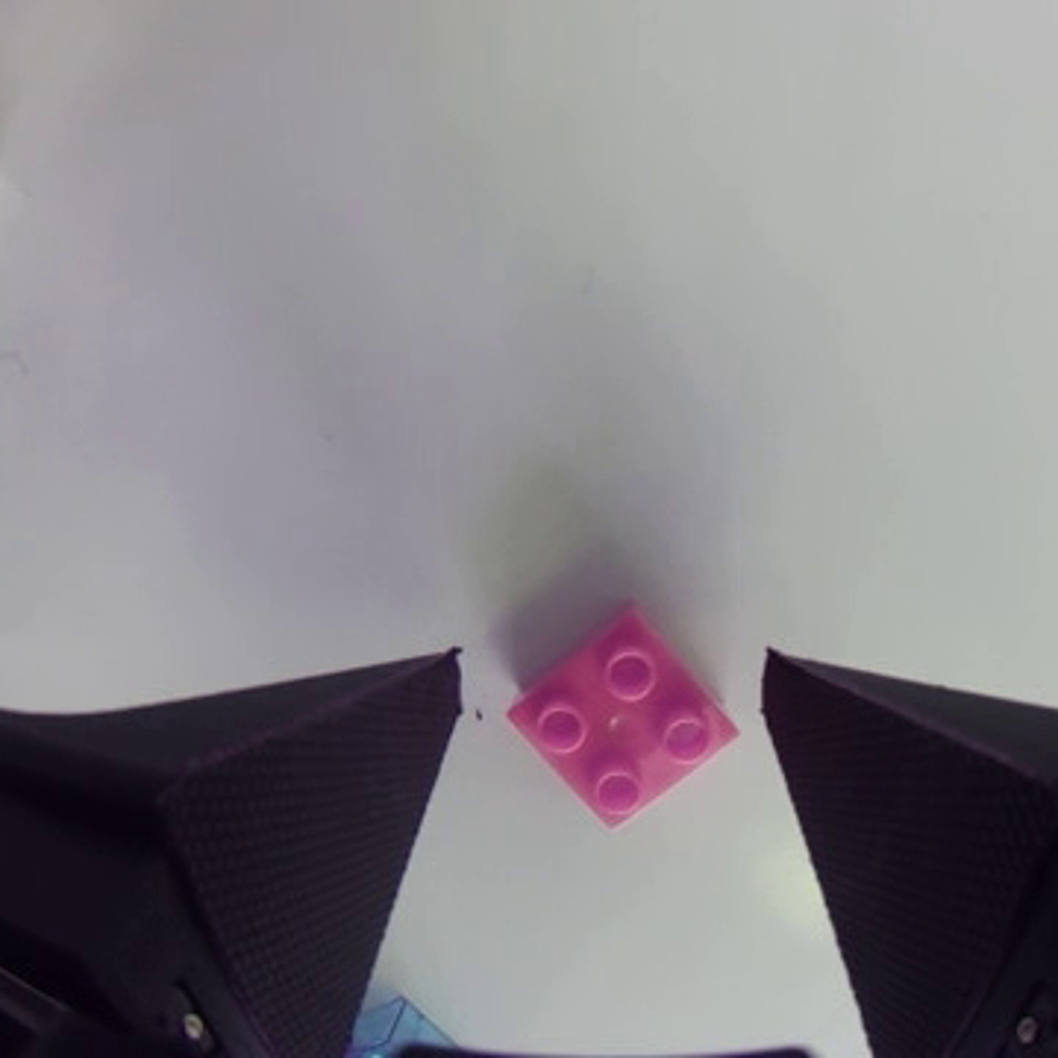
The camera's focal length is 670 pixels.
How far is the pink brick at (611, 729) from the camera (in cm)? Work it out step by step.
Physical size ~ 3.1 cm
Edges: (559, 773), (683, 669)
Apparent size = sqrt((683 - 559)**2 + (773 - 669)**2) = 162 px
Depth = focal length * physical size / apparent size = 670 * 3.1 / 162 = 12.8 cm
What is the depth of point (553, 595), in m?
0.136
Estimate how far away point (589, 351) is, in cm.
13.8
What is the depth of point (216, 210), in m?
0.139
